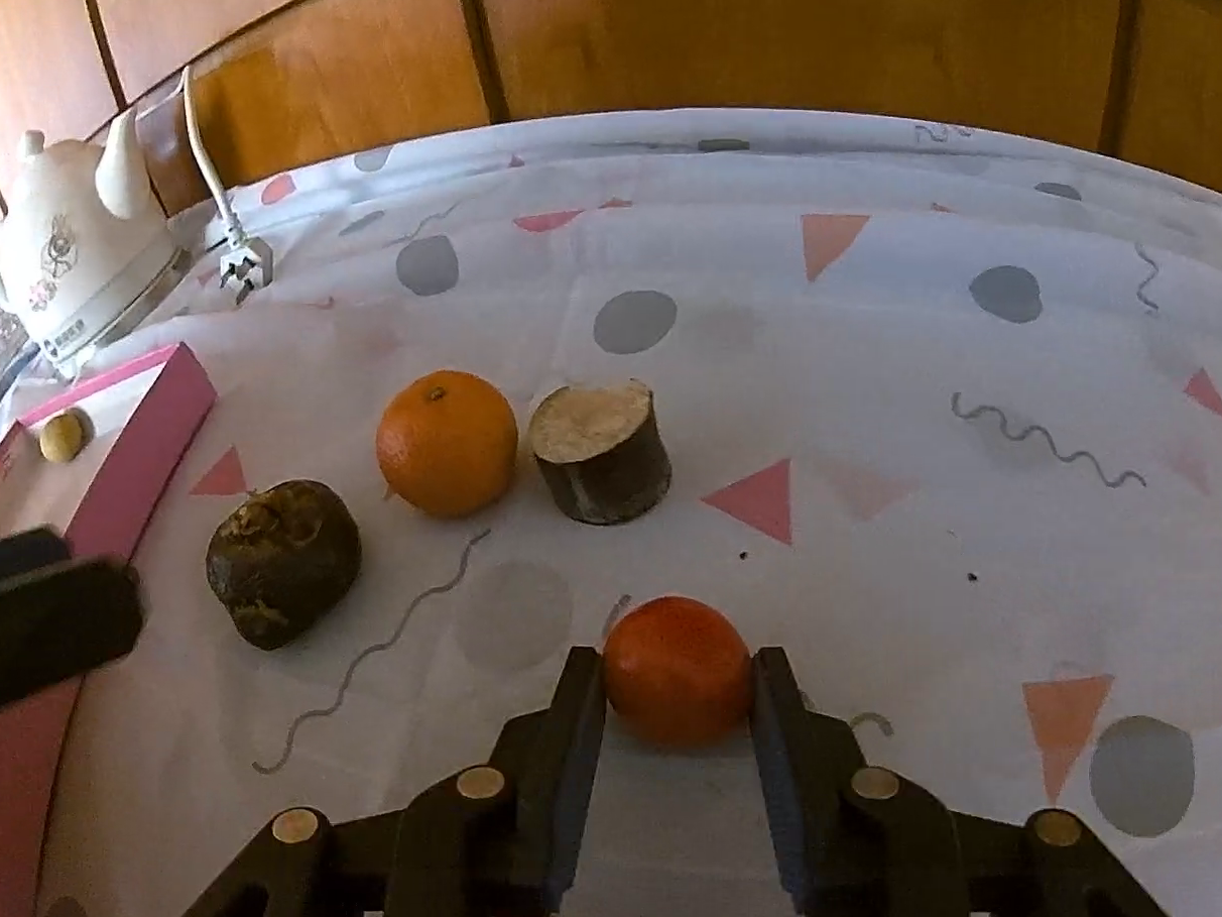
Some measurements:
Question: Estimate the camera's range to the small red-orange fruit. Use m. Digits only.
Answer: 0.106

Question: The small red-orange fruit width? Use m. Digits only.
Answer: 0.027

